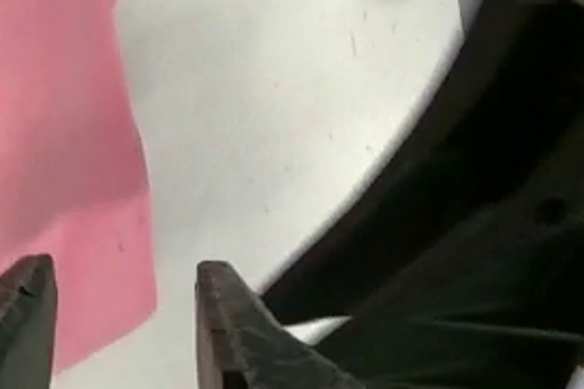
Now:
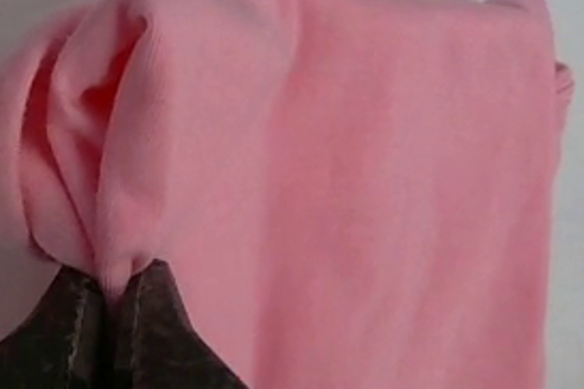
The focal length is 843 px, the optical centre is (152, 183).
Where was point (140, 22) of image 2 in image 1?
moved
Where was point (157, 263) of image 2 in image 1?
moved
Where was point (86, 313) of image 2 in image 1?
on the gripper
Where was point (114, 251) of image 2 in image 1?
moved
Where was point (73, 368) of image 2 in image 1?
on the gripper
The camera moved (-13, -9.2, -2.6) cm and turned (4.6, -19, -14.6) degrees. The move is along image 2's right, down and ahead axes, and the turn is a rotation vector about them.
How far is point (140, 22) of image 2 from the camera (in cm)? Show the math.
In image 1: it moved, so can't triangulate
Depth ≈ 13.0 cm
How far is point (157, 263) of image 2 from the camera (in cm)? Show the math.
In image 1: it moved, so can't triangulate
Depth ≈ 14.0 cm
